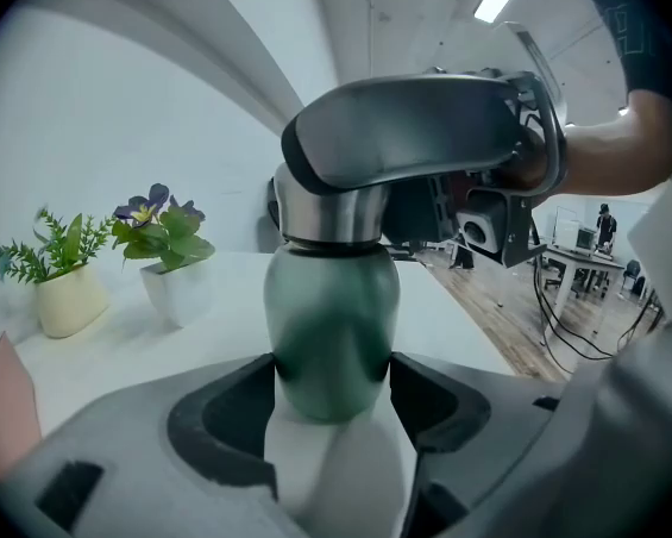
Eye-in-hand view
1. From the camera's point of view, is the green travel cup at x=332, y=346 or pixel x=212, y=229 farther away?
Pixel x=212, y=229 is more distant.
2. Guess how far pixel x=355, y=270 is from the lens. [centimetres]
Estimated at 6.1 cm.
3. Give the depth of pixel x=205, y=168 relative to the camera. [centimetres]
Its depth is about 42.9 cm.
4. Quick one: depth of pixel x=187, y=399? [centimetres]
That's 3.9 cm.
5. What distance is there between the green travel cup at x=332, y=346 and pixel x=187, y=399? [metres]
Around 0.054 m, point to point.
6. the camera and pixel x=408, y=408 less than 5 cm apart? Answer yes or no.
no
